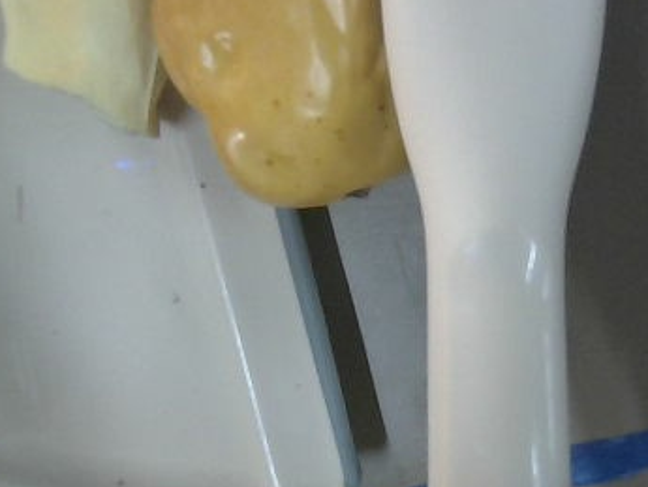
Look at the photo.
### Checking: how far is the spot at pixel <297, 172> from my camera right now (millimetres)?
174

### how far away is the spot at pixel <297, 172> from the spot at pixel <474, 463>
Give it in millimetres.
71

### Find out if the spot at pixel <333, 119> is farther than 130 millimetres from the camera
yep

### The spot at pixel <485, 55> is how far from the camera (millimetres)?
134

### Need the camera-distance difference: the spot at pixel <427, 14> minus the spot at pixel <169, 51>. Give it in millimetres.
-44

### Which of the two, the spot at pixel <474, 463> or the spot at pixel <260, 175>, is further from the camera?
spot at pixel <260, 175>

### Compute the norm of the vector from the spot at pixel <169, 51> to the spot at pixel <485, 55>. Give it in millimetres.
73

